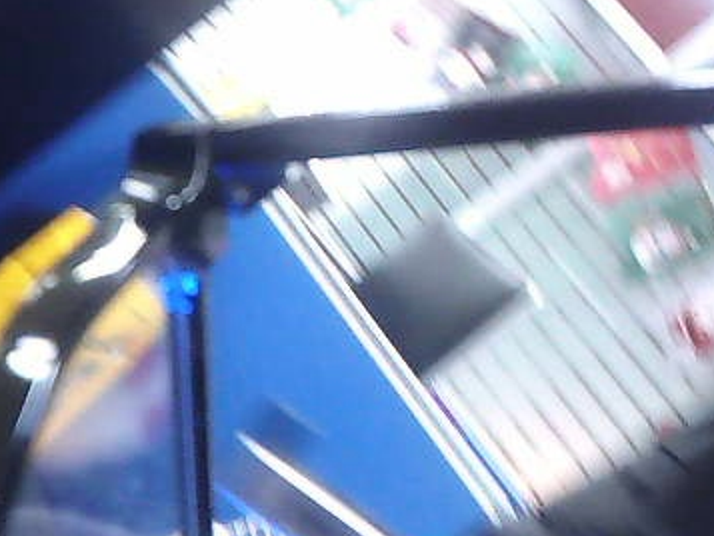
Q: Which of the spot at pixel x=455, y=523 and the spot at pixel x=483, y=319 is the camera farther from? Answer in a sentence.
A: It would be the spot at pixel x=483, y=319.
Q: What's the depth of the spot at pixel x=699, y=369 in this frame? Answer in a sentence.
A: The camera is 73.0 inches from the spot at pixel x=699, y=369.
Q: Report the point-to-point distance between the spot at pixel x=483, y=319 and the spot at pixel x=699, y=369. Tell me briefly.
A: 44.4 inches
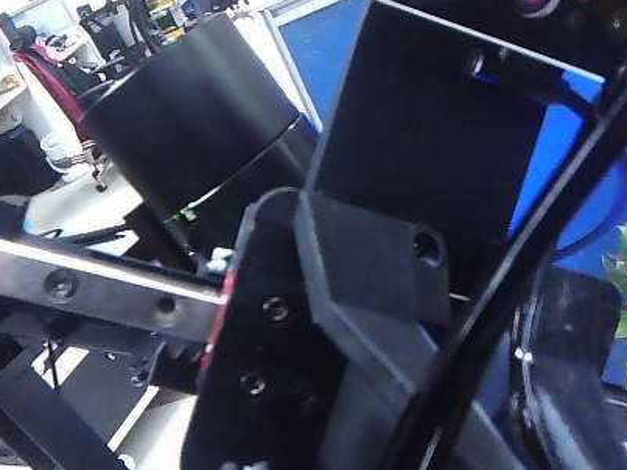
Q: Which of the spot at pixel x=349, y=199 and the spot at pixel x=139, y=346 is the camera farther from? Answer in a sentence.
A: It would be the spot at pixel x=139, y=346.
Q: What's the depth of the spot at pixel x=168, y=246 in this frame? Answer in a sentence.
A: The camera is 9.5 inches from the spot at pixel x=168, y=246.
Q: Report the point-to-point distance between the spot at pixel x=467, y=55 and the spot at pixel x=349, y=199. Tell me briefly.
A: 1.5 inches
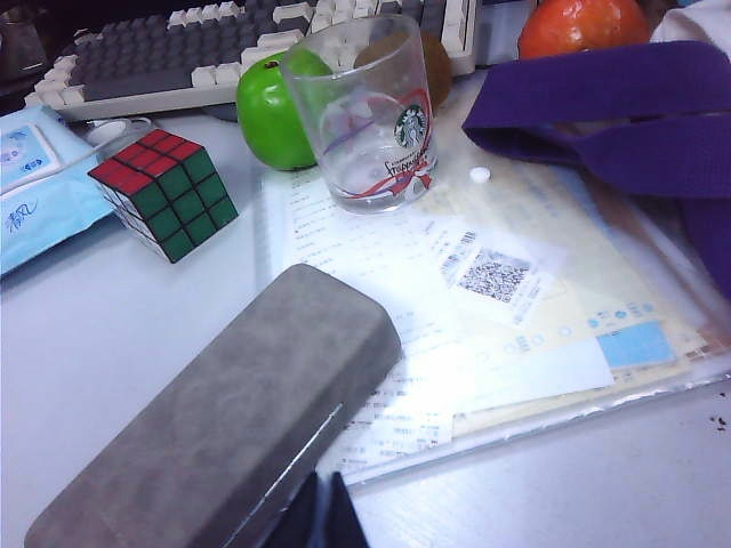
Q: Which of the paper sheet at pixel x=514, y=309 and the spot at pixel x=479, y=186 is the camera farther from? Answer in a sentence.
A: It would be the spot at pixel x=479, y=186.
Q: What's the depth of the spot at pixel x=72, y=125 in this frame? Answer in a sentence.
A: The camera is 20.0 inches from the spot at pixel x=72, y=125.
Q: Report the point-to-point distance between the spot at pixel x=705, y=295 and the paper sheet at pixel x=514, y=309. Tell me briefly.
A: 3.2 inches
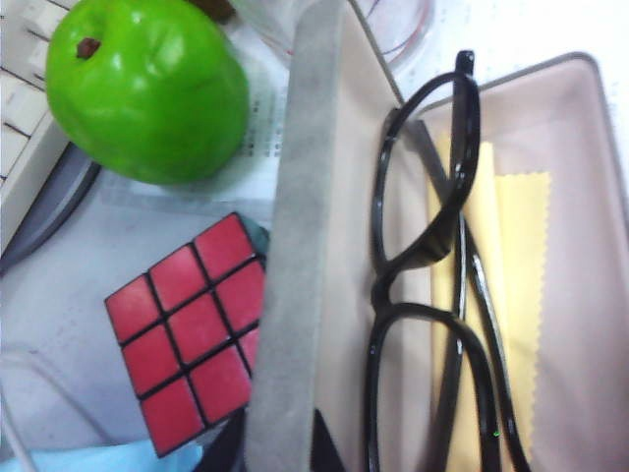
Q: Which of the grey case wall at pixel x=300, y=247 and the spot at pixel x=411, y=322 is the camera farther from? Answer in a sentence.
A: It would be the spot at pixel x=411, y=322.
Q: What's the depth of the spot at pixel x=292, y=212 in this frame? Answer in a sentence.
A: The camera is 3.8 inches from the spot at pixel x=292, y=212.
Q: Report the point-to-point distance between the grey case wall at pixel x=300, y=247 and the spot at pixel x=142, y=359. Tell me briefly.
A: 3.2 inches
